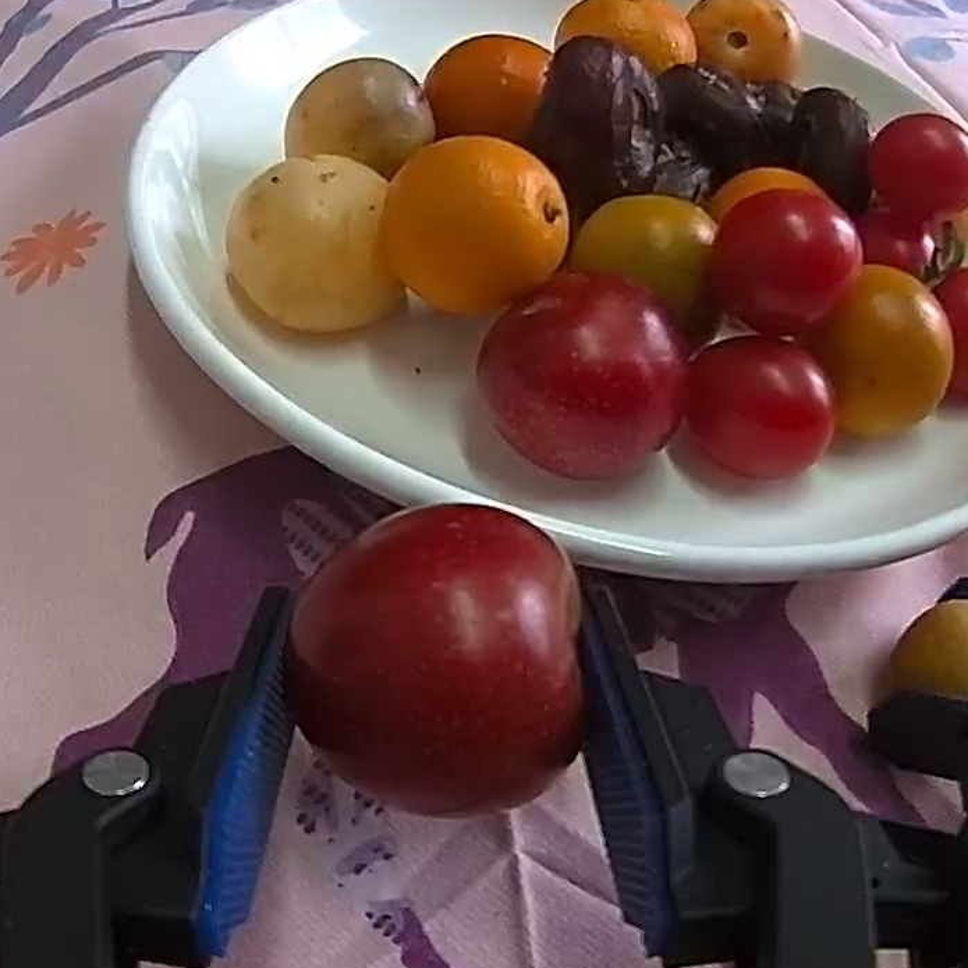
Prompt: The fruit at [432, 644] — how wide is it in reality (cm)? Tell me briefly.
Response: roughly 3.5 centimetres

Prompt: Need depth of the white plate at [378, 406] from the camera. Report lengths in cm. Answer in a sentence.
Response: I'd estimate 18.0 centimetres.

Prompt: Could you estimate how far the fruit at [432, 644] is from the camera (cm)? Tell me briefly.
Response: Estimated at 9.2 centimetres.

